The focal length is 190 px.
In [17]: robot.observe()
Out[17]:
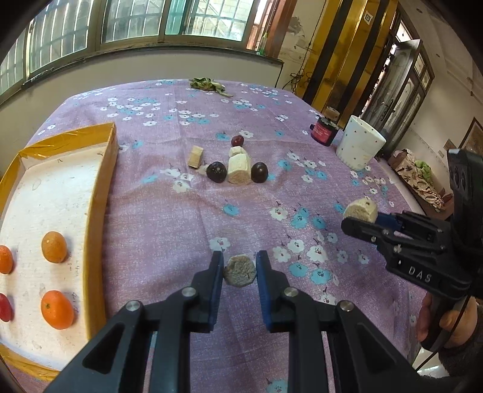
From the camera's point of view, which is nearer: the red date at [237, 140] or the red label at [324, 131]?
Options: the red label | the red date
the red date
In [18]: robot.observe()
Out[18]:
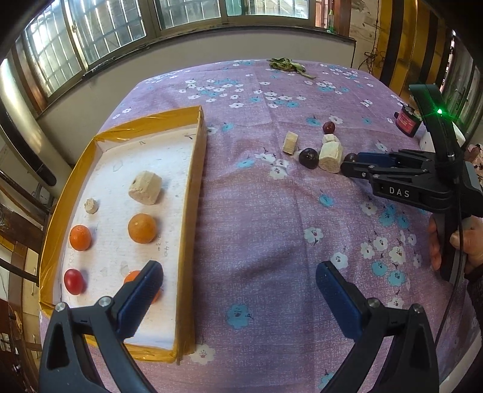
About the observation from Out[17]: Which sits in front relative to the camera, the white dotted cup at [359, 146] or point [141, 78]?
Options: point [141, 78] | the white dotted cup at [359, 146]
the white dotted cup at [359, 146]
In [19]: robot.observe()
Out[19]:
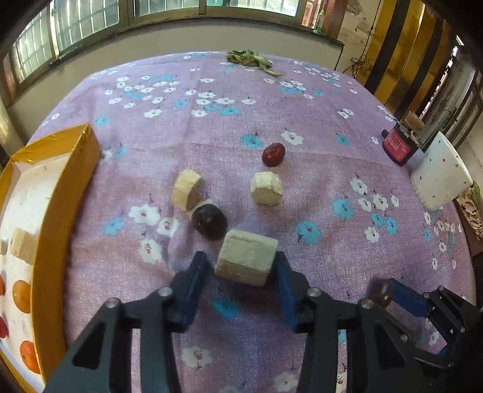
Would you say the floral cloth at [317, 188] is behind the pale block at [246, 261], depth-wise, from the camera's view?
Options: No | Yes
Yes
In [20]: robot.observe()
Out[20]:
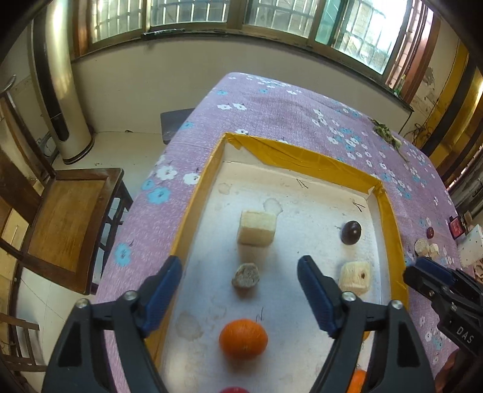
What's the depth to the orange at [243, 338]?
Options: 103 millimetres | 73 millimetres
103 millimetres
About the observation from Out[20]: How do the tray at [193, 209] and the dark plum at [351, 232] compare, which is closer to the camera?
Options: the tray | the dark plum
the tray
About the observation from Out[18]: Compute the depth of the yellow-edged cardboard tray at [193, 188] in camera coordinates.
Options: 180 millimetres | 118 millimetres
180 millimetres
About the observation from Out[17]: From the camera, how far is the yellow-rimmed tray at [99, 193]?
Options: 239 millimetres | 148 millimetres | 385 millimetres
148 millimetres
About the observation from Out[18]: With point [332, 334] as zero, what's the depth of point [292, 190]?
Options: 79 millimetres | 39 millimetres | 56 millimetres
79 millimetres
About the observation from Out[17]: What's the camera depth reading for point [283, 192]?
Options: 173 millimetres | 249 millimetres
249 millimetres
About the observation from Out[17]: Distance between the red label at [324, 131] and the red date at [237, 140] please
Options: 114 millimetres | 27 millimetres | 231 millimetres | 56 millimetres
231 millimetres
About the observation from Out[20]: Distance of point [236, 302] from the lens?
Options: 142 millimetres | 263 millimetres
142 millimetres
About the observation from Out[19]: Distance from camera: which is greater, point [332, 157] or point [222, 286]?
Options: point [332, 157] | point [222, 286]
point [332, 157]
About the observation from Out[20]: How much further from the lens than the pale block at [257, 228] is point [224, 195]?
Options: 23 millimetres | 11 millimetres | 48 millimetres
48 millimetres
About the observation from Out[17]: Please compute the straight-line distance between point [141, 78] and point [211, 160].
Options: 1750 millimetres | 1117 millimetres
1117 millimetres
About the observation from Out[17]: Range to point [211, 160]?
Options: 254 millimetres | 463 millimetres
254 millimetres
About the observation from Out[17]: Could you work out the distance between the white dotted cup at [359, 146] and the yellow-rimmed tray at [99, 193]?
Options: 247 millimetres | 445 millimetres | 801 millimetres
445 millimetres
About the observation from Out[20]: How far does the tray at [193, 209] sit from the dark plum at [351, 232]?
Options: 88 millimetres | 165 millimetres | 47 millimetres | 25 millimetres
165 millimetres
